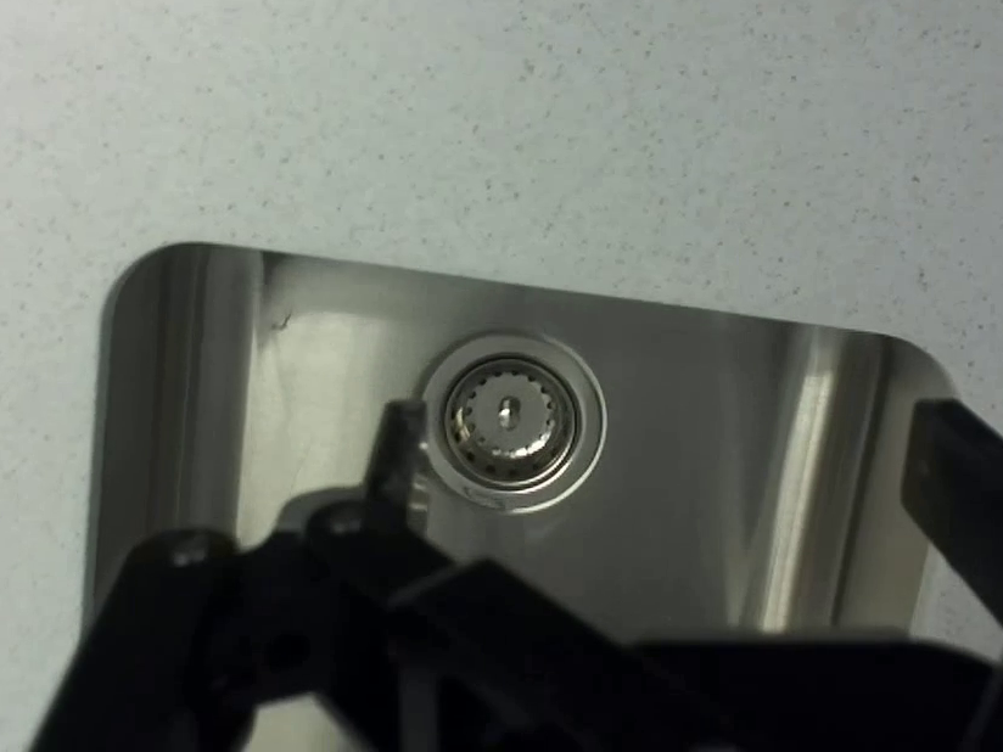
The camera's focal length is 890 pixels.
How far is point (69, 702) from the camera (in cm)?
8.6
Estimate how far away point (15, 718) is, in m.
0.426
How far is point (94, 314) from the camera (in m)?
0.394
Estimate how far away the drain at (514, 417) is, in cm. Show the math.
True span ≈ 11.2 cm
Edge pixels: (505, 335), (524, 509)
Apparent span = √((524 - 505)² + (509 - 335)²) = 175 px
Distance = focal length × true span / apparent span = 890 × 11.2 / 175 = 57.0 cm
